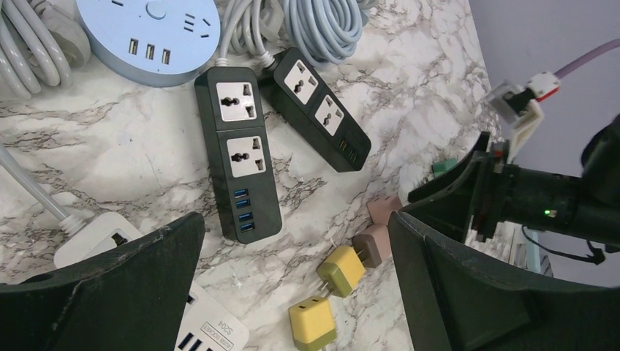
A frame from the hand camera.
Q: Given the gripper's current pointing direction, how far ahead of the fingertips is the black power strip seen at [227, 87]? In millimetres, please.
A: 159
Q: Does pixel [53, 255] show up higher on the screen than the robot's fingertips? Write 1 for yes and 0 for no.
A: 0
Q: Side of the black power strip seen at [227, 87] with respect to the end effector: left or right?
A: left
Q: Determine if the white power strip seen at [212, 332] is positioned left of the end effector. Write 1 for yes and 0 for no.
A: 1
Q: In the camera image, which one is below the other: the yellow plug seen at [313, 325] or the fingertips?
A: the yellow plug seen at [313, 325]
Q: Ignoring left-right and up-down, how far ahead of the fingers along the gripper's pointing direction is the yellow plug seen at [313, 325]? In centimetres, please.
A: 1.2
